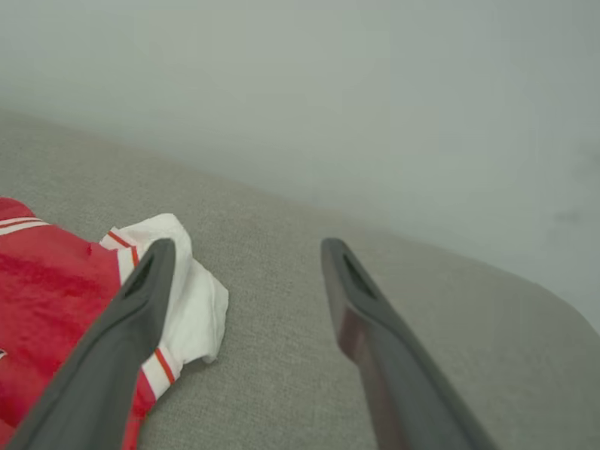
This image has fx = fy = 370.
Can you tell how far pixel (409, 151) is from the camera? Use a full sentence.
Pixel (409, 151) appears at a camera distance of 54.5 centimeters.
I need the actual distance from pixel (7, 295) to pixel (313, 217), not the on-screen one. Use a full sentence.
From pixel (7, 295) to pixel (313, 217) it is 29.4 centimeters.
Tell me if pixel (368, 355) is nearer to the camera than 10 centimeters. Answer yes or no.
Yes
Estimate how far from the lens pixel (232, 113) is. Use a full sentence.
The distance between the lens and pixel (232, 113) is 53.9 centimeters.
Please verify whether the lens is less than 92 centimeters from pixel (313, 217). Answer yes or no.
Yes
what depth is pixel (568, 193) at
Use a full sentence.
Relative to the camera, pixel (568, 193) sits at a depth of 55.2 centimeters.
